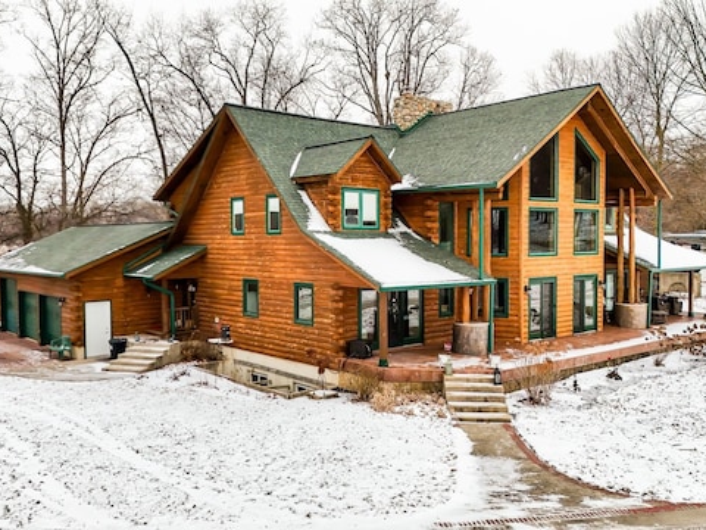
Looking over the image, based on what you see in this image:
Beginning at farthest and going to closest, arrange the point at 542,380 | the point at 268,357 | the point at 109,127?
the point at 109,127 > the point at 268,357 > the point at 542,380

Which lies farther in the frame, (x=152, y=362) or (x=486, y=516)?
(x=152, y=362)

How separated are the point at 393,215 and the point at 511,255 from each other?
11.7 feet

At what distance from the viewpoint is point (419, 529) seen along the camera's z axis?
7493 millimetres

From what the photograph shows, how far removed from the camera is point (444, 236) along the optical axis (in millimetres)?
17902

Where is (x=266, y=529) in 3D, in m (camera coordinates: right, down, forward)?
(-1.05, 3.21, 7.47)

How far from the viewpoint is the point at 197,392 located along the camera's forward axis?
1464 cm

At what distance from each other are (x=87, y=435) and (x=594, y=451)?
353 inches

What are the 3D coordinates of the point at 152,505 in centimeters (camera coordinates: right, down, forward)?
(-267, 320, 815)

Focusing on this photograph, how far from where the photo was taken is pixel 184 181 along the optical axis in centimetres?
2186

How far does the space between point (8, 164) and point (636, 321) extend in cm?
2682

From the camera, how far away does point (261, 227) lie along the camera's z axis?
17.3 m

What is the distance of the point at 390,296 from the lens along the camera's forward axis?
1623 centimetres

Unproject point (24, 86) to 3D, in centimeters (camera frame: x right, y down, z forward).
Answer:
(-1548, -842, 2877)

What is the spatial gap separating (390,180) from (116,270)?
9.07 meters

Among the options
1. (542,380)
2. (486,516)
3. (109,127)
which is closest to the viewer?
(486,516)

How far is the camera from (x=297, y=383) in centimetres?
1587

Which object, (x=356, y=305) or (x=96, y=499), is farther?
(x=356, y=305)

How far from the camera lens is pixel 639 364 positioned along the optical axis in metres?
17.3

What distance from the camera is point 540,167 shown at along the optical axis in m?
17.8

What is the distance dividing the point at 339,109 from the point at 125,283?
2380cm

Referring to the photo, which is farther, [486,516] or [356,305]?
[356,305]

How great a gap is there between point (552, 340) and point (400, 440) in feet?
27.8
